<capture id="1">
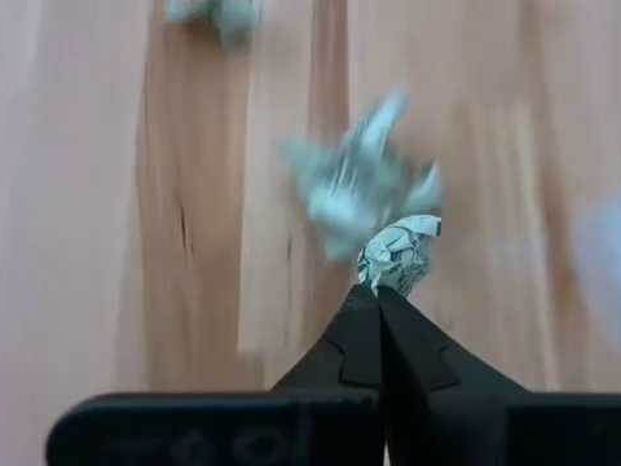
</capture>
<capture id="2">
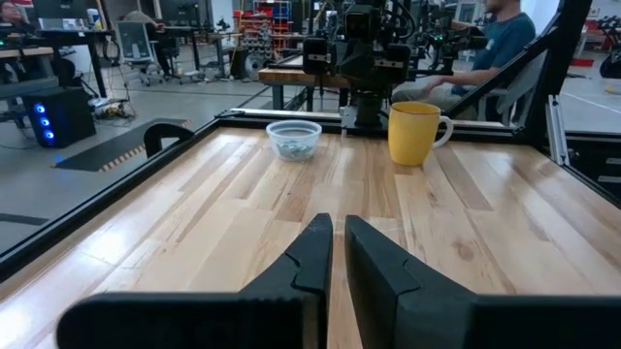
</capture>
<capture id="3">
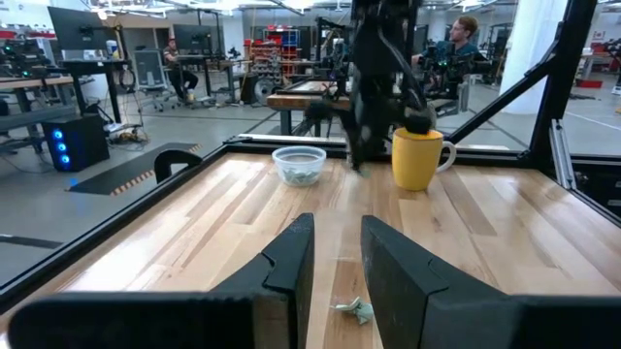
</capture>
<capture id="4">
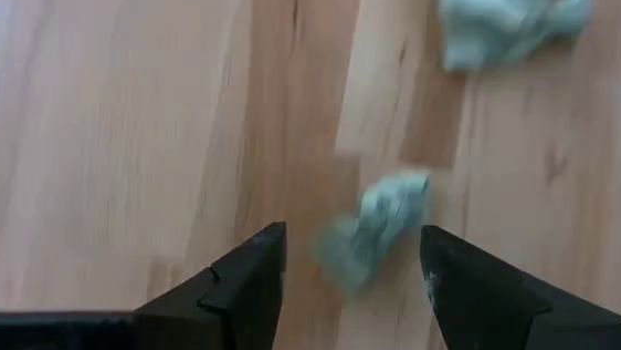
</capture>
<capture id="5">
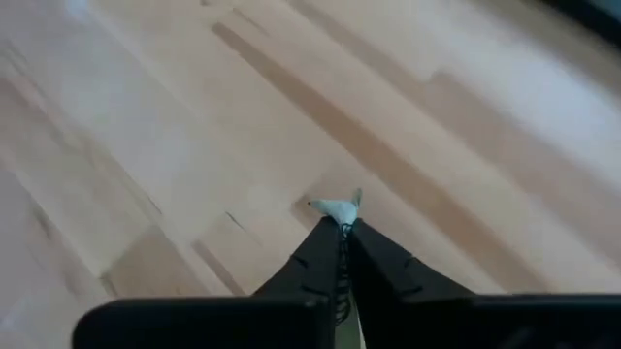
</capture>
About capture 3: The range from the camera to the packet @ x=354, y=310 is 12 inches.
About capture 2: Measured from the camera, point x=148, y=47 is 152 inches away.
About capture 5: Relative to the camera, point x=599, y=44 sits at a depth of 7 inches.
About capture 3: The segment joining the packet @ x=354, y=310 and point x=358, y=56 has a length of 11 inches.
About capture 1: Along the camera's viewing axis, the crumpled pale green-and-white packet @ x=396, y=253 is 5 inches out.
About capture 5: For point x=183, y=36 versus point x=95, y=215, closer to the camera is point x=95, y=215.
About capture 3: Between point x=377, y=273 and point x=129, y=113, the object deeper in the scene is point x=129, y=113.
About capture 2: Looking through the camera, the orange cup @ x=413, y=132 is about 21 inches away.
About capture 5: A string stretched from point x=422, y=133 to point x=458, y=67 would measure 2 inches.
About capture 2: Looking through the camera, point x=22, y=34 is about 110 inches away.
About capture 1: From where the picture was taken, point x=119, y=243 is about 6 inches away.
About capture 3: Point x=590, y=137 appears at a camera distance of 119 inches.
